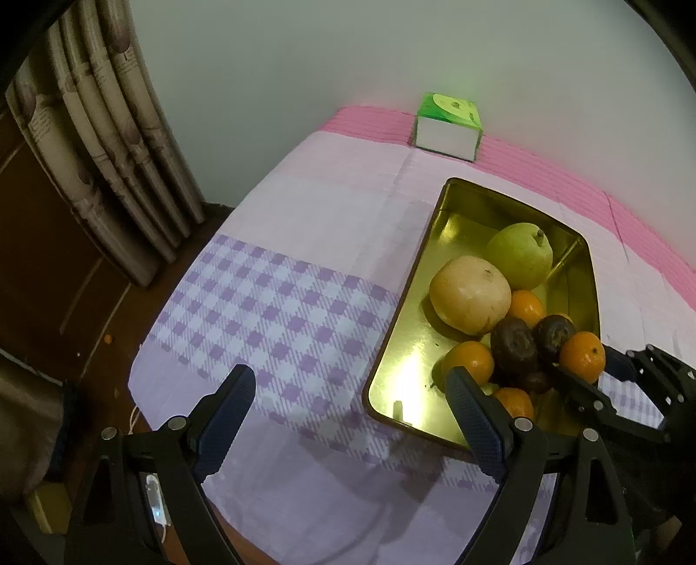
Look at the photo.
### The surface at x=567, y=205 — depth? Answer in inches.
Approximately 11.5 inches.

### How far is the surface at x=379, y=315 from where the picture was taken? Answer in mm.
217 millimetres, roughly.

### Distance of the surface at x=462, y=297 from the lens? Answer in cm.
Somewhere near 17.7 centimetres.

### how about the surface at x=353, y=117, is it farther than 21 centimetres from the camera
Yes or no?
yes

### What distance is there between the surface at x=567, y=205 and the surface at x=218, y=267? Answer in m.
About 0.481 metres apart.

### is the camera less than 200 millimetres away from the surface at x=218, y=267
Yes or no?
no

